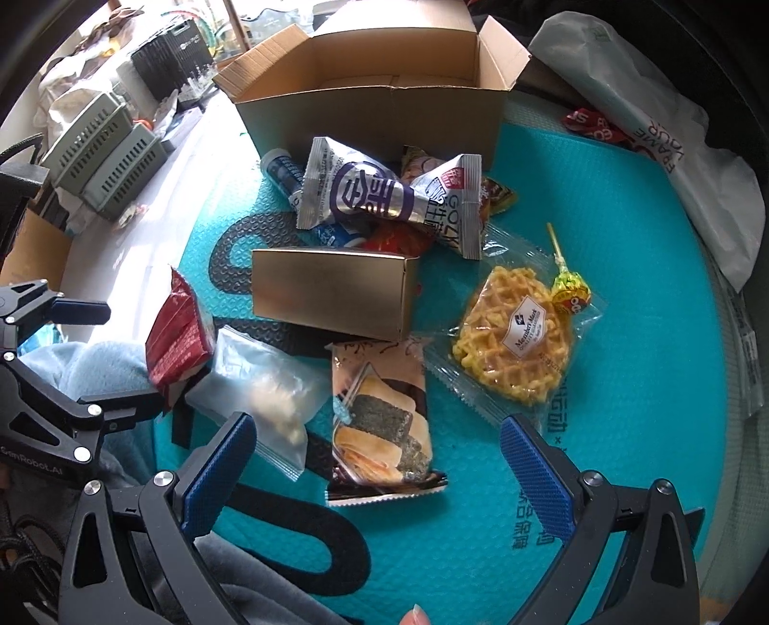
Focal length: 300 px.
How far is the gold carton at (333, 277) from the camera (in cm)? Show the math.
True size ≈ 4.4 cm
Opposite edges: (326, 329), (337, 249)
Size in the image = √((337 − 326)² + (329 − 249)²) = 81 px
Depth = focal length × true size / size in the image = 300 × 4.4 / 81 = 16.3 cm
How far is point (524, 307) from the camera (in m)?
0.162
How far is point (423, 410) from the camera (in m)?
0.156
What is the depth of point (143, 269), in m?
0.782
